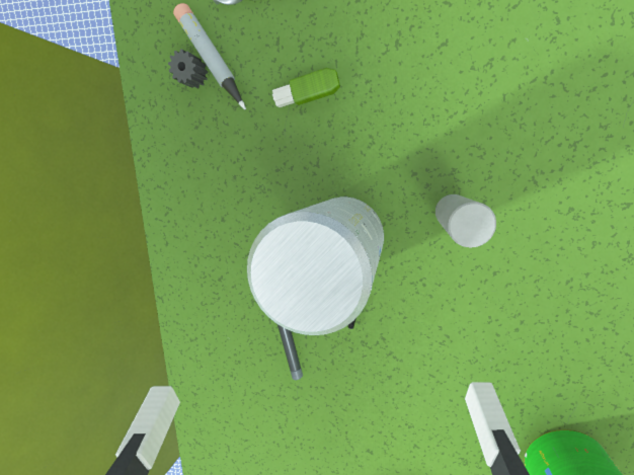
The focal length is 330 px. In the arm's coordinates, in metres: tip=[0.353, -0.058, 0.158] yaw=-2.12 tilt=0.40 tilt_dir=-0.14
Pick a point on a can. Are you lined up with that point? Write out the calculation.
Can: pixel (316, 265)
Where the gripper would land: (367, 267)
Offset right in the image ≈ -0.013 m
Offset up in the image ≈ 0.034 m
Image right, in the arm's axes = (cos(yaw), sin(yaw)) = (cos(-2.12), sin(-2.12)) = (-0.522, -0.853)
Image up, in the arm's axes = (-sin(yaw), cos(yaw)) = (0.853, -0.522)
Move = offset right × image right + offset up × image up = -0.013 × (-0.522, -0.853) + 0.034 × (0.853, -0.522) = (0.036, -0.007) m
Goal = tip + move = (0.353, -0.058) + (0.036, -0.007) = (0.389, -0.065) m
Length of the move = √(0.036² + (-0.007)²) = 0.037 m
Lined up (within 0.02 m)? 0.037 ≥ 0.02, so no
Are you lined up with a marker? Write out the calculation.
Marker: pixel (208, 51)
Where the gripper would land: (367, 267)
Offset right in the image ≈ -0.120 m
Offset up in the image ≈ 0.173 m
Image right, in the arm's axes = (cos(yaw), sin(yaw)) = (cos(-2.12), sin(-2.12)) = (-0.522, -0.853)
Image up, in the arm's axes = (-sin(yaw), cos(yaw)) = (0.853, -0.522)
Move = offset right × image right + offset up × image up = -0.120 × (-0.522, -0.853) + 0.173 × (0.853, -0.522) = (0.210, 0.012) m
Goal = tip + move = (0.353, -0.058) + (0.210, 0.012) = (0.563, -0.046) m
Length of the move = √(0.210² + 0.012²) = 0.210 m
Lined up (within 0.02 m)? 0.210 ≥ 0.02, so no
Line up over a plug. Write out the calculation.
Plug: pixel (308, 87)
Where the gripper would land: (367, 267)
Offset right in the image ≈ -0.042 m
Offset up in the image ≈ 0.142 m
Image right, in the arm's axes = (cos(yaw), sin(yaw)) = (cos(-2.12), sin(-2.12)) = (-0.522, -0.853)
Image up, in the arm's axes = (-sin(yaw), cos(yaw)) = (0.853, -0.522)
Move = offset right × image right + offset up × image up = -0.042 × (-0.522, -0.853) + 0.142 × (0.853, -0.522) = (0.143, -0.038) m
Goal = tip + move = (0.353, -0.058) + (0.143, -0.038) = (0.496, -0.096) m
Length of the move = √(0.143² + (-0.038)²) = 0.148 m
Lined up before moving (within 0.02 m)? 0.148 ≥ 0.02, so no
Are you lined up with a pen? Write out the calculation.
Pen: pixel (291, 352)
Where the gripper would land: (367, 267)
Offset right in the image ≈ -0.071 m
Offset up in the image ≈ -0.082 m
Image right, in the arm's axes = (cos(yaw), sin(yaw)) = (cos(-2.12), sin(-2.12)) = (-0.522, -0.853)
Image up, in the arm's axes = (-sin(yaw), cos(yaw)) = (0.853, -0.522)
Move = offset right × image right + offset up × image up = -0.071 × (-0.522, -0.853) + (-0.082) × (0.853, -0.522) = (-0.033, 0.103) m
Goal = tip + move = (0.353, -0.058) + (-0.033, 0.103) = (0.320, 0.045) m
Length of the move = √((-0.033)² + 0.103²) = 0.108 m
Lined up (within 0.02 m)? 0.108 ≥ 0.02, so no
